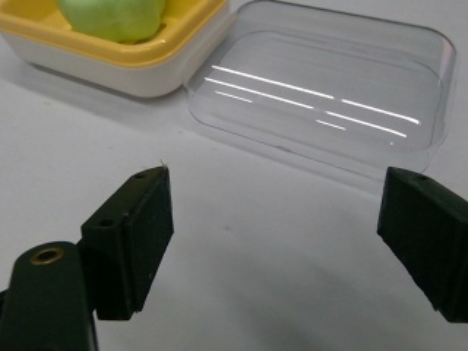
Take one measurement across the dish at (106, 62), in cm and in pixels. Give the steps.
Real size ≈ 12.4 cm
Edge pixels: (13, 48), (211, 48)
Apparent size = 211 - 13 = 198 px
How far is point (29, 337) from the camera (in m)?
0.04
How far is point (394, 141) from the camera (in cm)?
15.8
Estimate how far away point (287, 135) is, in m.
0.16
